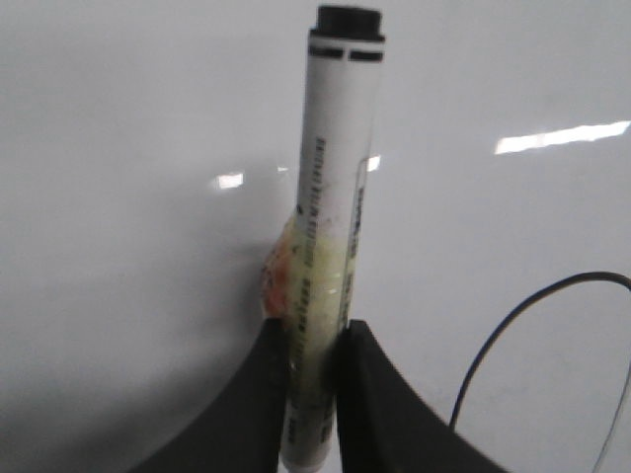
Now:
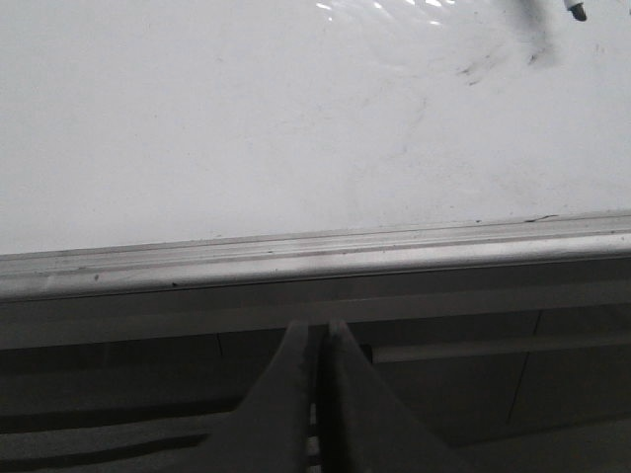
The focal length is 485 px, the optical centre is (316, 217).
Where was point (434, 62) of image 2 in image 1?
out of view
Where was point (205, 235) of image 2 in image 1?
out of view
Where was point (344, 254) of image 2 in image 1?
out of view
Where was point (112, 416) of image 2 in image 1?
out of view
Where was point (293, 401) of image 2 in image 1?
on the gripper
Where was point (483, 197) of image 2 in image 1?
out of view
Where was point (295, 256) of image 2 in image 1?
out of view
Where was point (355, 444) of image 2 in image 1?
on the gripper
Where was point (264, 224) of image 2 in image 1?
out of view
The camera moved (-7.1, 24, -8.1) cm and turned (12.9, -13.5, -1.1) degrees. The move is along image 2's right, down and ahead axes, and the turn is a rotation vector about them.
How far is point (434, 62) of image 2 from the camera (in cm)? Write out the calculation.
Same point in image 1: out of view, so can't triangulate
Estimated depth ≈ 22.7 cm
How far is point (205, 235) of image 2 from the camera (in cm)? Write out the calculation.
Same point in image 1: out of view, so can't triangulate
Estimated depth ≈ 21.6 cm
